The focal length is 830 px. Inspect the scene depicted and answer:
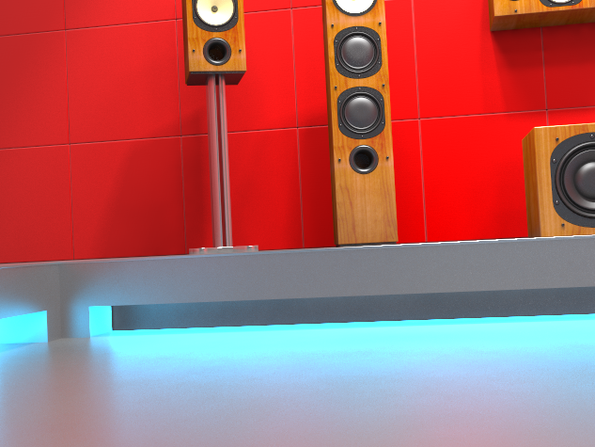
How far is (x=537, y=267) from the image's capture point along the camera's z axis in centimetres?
252

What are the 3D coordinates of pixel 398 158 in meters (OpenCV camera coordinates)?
(0.41, -0.26, 3.37)

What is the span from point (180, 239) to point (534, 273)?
1.56 m

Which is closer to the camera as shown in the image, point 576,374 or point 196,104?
point 576,374

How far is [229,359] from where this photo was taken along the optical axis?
6.66 feet

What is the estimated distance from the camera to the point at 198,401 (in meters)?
1.49

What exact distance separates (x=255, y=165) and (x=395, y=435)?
2.39 m

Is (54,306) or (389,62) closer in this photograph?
(54,306)

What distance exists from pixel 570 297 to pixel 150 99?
1.89 m

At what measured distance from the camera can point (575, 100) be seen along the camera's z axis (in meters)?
3.27

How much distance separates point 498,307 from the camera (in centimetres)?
273

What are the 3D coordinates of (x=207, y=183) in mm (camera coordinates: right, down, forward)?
(-379, -166, 3496)

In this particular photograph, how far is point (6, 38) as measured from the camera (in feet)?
12.0

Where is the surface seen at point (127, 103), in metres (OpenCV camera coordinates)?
(-0.73, -0.51, 3.56)

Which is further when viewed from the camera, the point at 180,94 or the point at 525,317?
the point at 180,94

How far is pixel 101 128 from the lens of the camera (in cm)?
357

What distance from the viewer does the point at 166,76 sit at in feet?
11.6

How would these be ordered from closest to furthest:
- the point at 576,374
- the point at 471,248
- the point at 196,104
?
the point at 576,374, the point at 471,248, the point at 196,104

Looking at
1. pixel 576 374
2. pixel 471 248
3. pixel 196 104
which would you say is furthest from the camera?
pixel 196 104

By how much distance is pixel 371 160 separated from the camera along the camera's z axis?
287 cm

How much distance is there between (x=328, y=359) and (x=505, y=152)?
5.51 feet

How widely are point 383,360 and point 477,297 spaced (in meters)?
0.96

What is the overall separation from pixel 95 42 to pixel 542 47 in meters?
1.87
